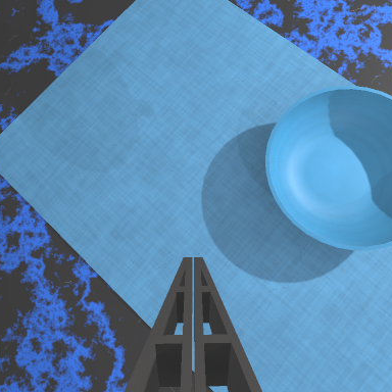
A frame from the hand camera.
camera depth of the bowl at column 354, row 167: 24.7 centimetres
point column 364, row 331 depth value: 22.5 centimetres
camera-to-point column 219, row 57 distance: 28.4 centimetres
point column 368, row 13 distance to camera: 28.1 centimetres
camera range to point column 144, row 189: 26.4 centimetres
